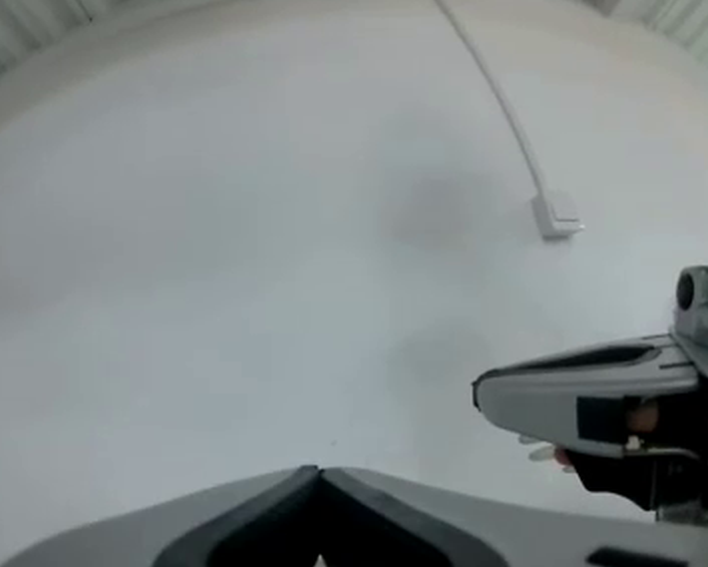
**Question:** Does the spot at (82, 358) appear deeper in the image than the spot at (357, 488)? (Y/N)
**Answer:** Y.

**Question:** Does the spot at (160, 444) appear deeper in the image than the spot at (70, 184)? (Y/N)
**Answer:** N.

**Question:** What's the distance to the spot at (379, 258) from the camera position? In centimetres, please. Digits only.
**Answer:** 55.9

